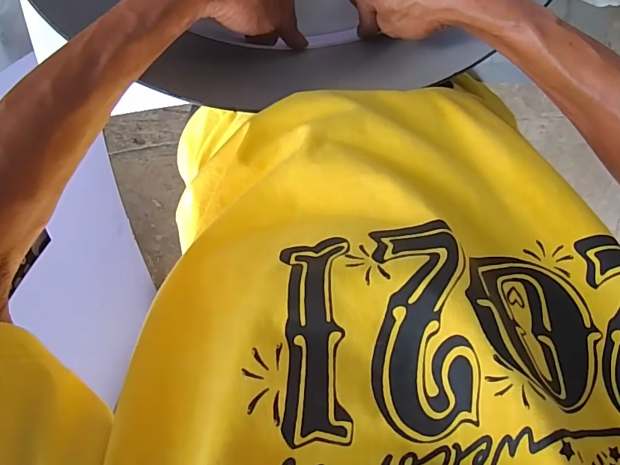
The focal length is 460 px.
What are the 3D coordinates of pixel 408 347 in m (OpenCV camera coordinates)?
(0.038, 0.044, 0.172)

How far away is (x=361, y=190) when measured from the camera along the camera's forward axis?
23.2 centimetres

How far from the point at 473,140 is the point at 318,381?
0.556 ft

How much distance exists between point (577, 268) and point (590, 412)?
7.2 cm

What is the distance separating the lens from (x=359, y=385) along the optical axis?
6.56 inches

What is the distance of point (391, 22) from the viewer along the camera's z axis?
1.029 feet

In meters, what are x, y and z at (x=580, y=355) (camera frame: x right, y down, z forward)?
(0.118, 0.054, 0.171)

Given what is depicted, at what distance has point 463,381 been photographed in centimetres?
15.6

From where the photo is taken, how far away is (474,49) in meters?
0.327

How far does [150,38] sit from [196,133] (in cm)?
18.3

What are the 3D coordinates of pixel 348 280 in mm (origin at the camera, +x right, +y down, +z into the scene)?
(16, 20, 188)

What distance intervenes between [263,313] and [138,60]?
0.585ft

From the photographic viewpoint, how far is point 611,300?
0.175 meters

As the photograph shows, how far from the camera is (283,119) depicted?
0.280m

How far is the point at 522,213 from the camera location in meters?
0.224

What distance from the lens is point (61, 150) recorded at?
231 mm

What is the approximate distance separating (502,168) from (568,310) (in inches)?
3.50
